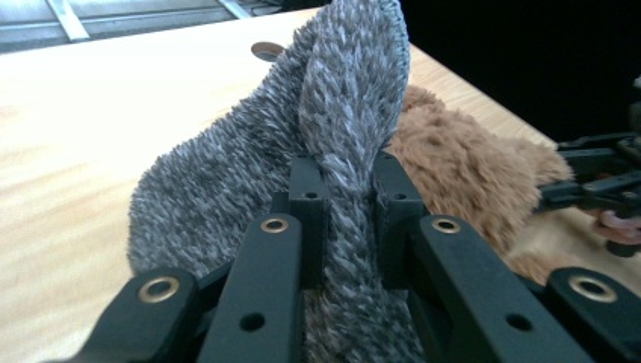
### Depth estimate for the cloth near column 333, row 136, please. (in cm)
10.0 centimeters

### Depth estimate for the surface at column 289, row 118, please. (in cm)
12.6 centimeters

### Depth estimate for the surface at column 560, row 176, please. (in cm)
26.2 centimeters

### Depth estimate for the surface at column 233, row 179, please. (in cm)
12.7 centimeters

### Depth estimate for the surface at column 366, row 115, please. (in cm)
10.3 centimeters

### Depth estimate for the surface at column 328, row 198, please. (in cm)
9.2 centimeters

